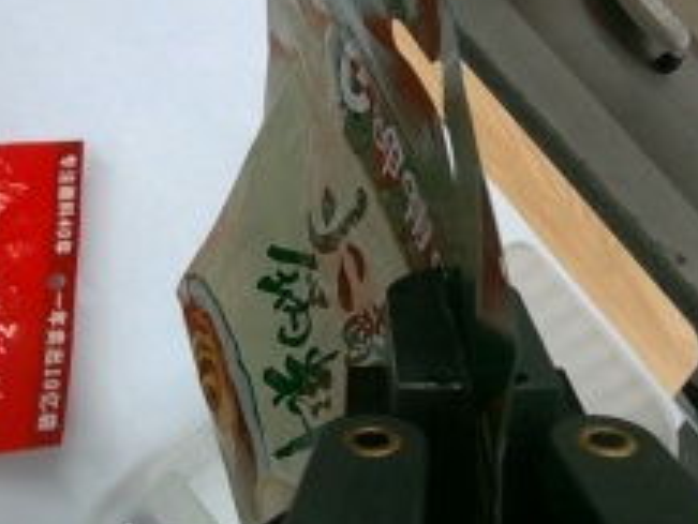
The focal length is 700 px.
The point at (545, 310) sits 0.344 m from the camera.
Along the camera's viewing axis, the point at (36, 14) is 0.404 m out.
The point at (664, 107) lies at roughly 1.724 m from the camera.
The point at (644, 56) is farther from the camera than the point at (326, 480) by 1.736 m.
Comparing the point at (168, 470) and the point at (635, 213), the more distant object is the point at (635, 213).
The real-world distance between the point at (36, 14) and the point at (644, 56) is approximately 1.735 m.
